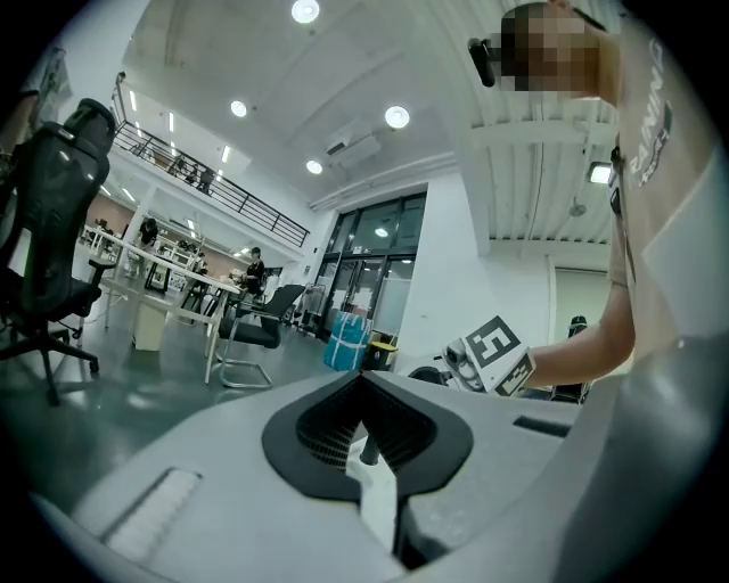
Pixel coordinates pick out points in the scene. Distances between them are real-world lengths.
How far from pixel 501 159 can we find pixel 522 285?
184.2 centimetres

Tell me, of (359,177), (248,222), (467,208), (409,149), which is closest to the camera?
(467,208)

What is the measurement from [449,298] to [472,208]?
4.972 ft

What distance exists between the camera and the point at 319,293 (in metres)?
5.29

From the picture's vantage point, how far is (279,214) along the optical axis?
18.625 ft

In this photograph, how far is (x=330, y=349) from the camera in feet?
8.77

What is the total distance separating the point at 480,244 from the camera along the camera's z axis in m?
2.37

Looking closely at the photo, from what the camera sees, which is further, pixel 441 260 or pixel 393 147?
pixel 393 147

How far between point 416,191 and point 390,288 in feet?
9.37

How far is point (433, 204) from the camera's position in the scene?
3531mm

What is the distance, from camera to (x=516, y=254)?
2228 millimetres

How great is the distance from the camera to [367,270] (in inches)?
181.54

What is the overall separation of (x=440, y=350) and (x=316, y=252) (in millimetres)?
4986

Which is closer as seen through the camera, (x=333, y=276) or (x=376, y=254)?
(x=376, y=254)

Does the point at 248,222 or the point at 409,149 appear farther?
the point at 248,222

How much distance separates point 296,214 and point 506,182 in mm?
6664

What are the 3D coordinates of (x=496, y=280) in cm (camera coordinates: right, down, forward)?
(214.5, -11.3, 235.6)

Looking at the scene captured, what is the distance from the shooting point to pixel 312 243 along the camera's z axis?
627.6 centimetres

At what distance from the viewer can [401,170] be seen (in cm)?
410.0

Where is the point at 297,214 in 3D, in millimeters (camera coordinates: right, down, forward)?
(-2570, -2922, 6328)

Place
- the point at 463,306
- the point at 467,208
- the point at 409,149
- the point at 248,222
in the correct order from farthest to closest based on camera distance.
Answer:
the point at 248,222, the point at 409,149, the point at 467,208, the point at 463,306

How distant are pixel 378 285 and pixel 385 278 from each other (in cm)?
23.9

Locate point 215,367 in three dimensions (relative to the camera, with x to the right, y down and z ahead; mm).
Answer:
(-1336, 728, 1204)
